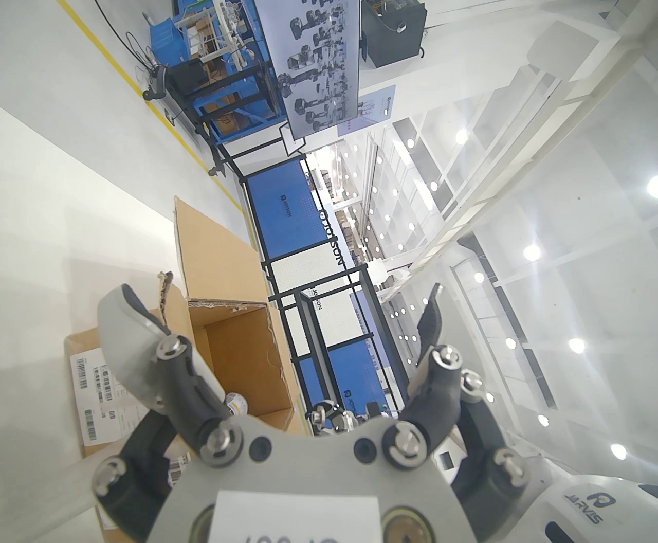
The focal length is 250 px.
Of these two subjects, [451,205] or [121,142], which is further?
[451,205]

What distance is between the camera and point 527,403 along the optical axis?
465.7 cm

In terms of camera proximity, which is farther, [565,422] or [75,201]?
[565,422]

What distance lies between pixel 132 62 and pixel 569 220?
6.308 meters

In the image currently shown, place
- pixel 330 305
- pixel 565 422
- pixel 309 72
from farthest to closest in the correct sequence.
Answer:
pixel 565 422 > pixel 330 305 > pixel 309 72

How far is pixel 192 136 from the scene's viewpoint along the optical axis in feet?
8.477

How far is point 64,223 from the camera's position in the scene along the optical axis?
30.1 centimetres

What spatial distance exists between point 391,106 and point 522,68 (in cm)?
242.0

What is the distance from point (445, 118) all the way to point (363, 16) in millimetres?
2277

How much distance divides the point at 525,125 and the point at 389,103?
2560mm

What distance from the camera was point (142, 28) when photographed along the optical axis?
6.975ft

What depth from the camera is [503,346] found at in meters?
4.854

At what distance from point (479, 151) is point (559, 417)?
5.212 metres

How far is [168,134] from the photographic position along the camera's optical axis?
2066 millimetres

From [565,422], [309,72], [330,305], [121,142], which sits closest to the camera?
[121,142]

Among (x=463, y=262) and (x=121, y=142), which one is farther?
(x=463, y=262)

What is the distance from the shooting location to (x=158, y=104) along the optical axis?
6.710 feet

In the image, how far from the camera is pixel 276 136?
3377 mm

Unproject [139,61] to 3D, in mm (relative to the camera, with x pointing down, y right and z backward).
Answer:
(-1806, -1481, -1910)

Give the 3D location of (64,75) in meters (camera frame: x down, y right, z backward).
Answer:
(-1.033, -1.288, -1.104)

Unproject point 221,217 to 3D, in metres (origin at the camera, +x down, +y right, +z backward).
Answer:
(-0.652, -1.031, -2.725)

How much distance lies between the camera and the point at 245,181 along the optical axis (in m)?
3.917

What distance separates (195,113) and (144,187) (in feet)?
4.628
